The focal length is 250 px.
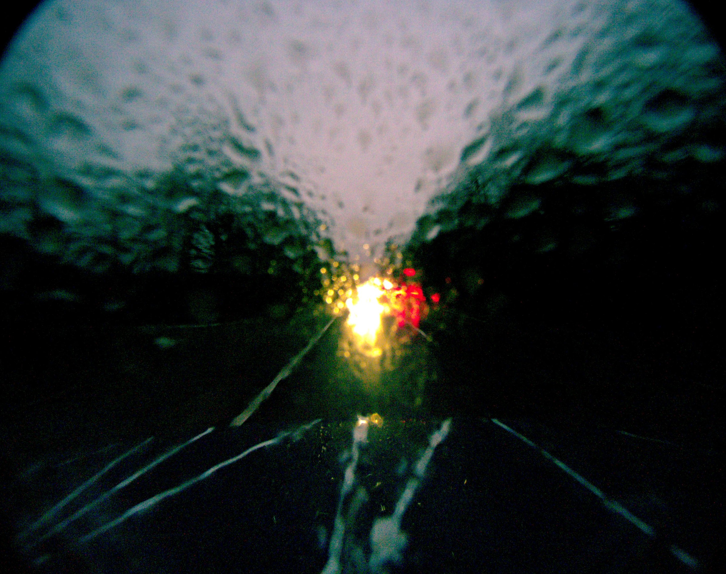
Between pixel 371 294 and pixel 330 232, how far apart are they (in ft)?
80.8

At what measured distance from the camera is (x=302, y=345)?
25.4ft

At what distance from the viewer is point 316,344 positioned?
304 inches

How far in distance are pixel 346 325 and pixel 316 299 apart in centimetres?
3361

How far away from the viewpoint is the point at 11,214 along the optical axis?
287 inches

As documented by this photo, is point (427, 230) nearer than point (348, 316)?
No

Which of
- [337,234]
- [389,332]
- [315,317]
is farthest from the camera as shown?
[337,234]

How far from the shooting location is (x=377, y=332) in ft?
30.1

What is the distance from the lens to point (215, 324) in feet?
52.8

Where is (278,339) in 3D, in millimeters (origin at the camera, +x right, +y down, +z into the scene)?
(-3083, 1765, 9123)

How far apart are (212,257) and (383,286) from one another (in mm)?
32686

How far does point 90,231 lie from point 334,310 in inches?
1203

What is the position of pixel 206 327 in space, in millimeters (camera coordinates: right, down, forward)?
(-9382, 2245, 15144)

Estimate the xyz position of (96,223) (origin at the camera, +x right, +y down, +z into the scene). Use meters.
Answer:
(-29.89, -7.36, 28.48)

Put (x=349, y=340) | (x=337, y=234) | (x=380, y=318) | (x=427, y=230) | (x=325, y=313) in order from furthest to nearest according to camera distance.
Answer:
(x=337, y=234) > (x=427, y=230) > (x=325, y=313) > (x=380, y=318) > (x=349, y=340)

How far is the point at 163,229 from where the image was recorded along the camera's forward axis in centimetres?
1721

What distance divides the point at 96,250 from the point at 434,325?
3372 cm

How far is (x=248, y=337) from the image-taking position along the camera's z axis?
9803mm

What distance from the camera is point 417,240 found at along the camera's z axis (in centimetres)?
5384

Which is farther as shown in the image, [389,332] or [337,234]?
[337,234]

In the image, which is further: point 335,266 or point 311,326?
point 335,266

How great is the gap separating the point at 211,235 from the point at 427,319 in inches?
711

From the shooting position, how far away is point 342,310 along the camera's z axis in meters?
18.2
